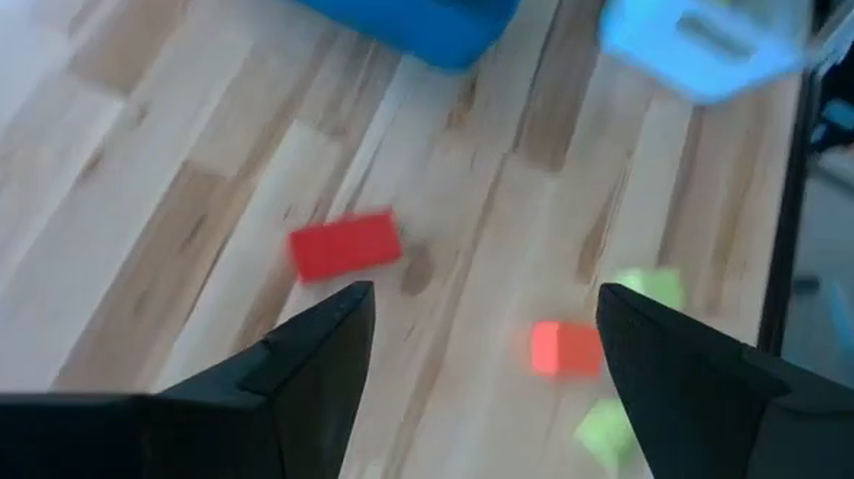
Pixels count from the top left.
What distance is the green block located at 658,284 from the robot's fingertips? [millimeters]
I estimate 221 millimeters.
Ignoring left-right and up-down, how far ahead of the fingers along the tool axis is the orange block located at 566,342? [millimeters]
134 millimeters forward.
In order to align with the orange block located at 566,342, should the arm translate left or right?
Right.
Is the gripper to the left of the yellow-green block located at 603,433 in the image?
yes
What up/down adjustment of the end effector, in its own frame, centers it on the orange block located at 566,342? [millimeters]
Go 100 millimeters down.
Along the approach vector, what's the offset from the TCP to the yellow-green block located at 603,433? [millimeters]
127 millimeters ahead.
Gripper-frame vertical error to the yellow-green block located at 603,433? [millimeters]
The gripper should go 162 millimeters down.
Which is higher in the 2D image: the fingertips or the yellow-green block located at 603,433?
The fingertips are higher in the 2D image.
